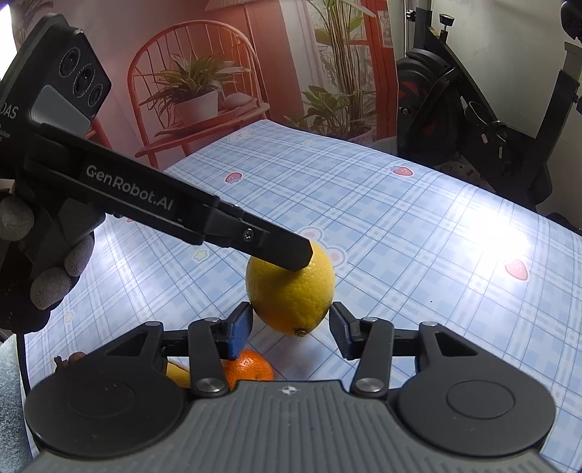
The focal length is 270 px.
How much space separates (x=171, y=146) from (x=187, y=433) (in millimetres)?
889

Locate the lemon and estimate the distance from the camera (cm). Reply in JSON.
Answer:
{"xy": [291, 287], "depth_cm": 13.0}

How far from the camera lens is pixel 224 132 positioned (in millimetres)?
802

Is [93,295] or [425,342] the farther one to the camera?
[93,295]

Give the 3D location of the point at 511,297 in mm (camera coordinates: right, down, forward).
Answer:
(171, 43, 155)

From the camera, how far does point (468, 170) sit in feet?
2.97

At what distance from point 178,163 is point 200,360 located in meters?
0.47

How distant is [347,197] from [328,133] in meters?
0.71

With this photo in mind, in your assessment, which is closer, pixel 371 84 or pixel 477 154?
pixel 477 154

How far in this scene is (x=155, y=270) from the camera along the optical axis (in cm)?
25.9

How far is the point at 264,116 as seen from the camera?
0.81 metres

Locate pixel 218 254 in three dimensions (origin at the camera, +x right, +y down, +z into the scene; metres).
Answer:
(-0.069, 0.012, 0.257)

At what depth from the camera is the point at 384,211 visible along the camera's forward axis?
0.26 metres

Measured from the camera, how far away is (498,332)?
14.1 centimetres

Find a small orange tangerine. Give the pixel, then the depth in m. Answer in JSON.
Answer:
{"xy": [251, 368], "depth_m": 0.139}

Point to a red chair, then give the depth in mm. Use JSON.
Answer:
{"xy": [262, 110], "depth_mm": 797}

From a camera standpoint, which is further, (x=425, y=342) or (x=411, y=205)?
(x=411, y=205)

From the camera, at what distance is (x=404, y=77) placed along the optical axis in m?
0.86

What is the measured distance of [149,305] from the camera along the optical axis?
22.5cm

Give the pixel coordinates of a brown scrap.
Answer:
(71, 358)

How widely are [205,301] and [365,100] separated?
0.91 m
